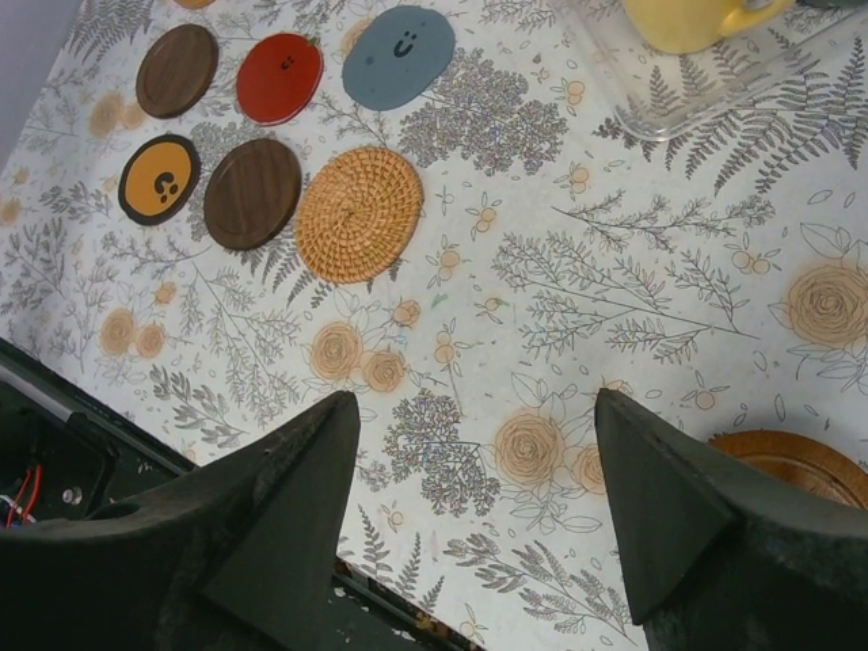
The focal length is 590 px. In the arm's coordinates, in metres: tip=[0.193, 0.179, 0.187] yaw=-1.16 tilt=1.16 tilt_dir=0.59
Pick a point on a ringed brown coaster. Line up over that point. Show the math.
Ringed brown coaster: pixel (360, 210)
Going straight down, the gripper lands at: (609, 443)
Error right in the picture ≈ -0.158 m
Error up in the picture ≈ 0.159 m
Picture right, in the arm's axes = (cos(yaw), sin(yaw)) = (cos(-1.16), sin(-1.16)) = (0.399, -0.917)
Picture up, in the arm's axes = (-sin(yaw), cos(yaw)) = (0.917, 0.399)
Move = error right · picture right + error up · picture up = -0.158 · (0.399, -0.917) + 0.159 · (0.917, 0.399) = (0.083, 0.208) m
Goal = tip + move = (0.193, 0.179) + (0.083, 0.208) = (0.276, 0.387) m
Distance to move = √(0.083² + 0.208²) = 0.224 m
Already lined up (within 0.02 m)? 0.224 ≥ 0.02, so no
